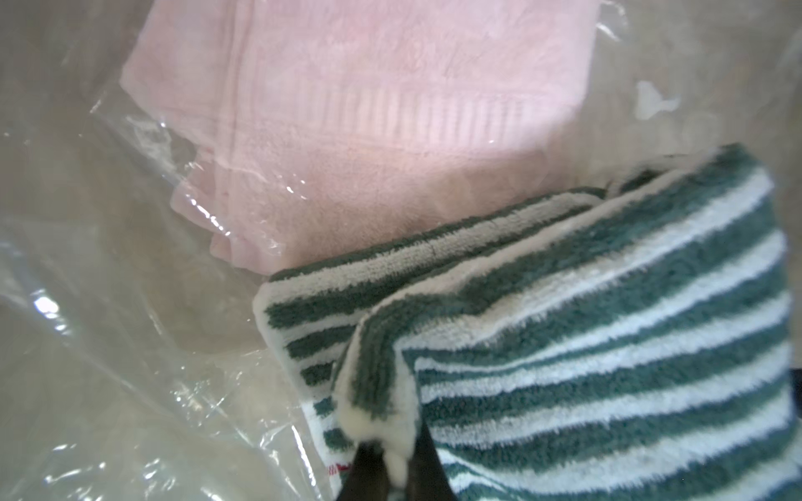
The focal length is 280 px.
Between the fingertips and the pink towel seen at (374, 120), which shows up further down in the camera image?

the fingertips

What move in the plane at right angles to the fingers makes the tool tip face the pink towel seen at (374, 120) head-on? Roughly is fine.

left: 1 cm, then up: 8 cm

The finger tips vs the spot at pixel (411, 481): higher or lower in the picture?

higher

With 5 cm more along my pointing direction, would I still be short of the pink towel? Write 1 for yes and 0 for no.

1

